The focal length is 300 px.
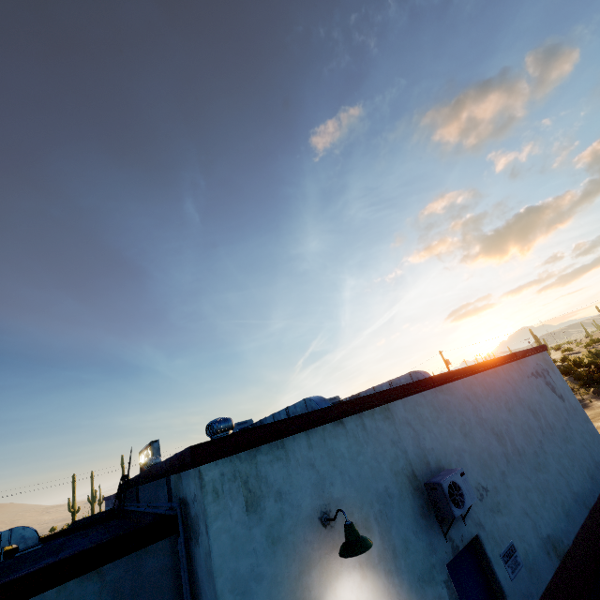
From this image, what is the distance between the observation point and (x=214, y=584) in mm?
3383

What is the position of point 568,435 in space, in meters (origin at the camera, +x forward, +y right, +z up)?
(9.31, 8.34, -4.21)

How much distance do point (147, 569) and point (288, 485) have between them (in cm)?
233

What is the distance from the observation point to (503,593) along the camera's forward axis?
5273 mm

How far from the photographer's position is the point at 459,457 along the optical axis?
6.36m

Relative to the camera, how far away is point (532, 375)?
1004 centimetres

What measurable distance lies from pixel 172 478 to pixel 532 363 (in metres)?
11.8

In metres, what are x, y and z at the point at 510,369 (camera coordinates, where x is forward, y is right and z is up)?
(9.45, 6.63, -2.20)

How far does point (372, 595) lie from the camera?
4133 mm

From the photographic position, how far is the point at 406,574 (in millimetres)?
4527

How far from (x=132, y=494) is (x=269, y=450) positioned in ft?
24.3

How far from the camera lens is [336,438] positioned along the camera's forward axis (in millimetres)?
5039

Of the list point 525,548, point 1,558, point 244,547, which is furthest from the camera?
point 1,558

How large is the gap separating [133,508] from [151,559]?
4.54 metres

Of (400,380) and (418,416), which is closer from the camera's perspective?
(418,416)

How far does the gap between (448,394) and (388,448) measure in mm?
2629

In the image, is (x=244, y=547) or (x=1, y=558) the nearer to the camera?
(x=244, y=547)

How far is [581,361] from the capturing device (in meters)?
44.3

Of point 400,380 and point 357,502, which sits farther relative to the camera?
point 400,380

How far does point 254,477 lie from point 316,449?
3.63 feet

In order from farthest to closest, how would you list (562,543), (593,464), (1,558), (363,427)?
(593,464)
(1,558)
(562,543)
(363,427)

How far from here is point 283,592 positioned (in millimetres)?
3637

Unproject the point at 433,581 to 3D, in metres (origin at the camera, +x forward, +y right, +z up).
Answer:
(4.69, 2.09, -4.41)
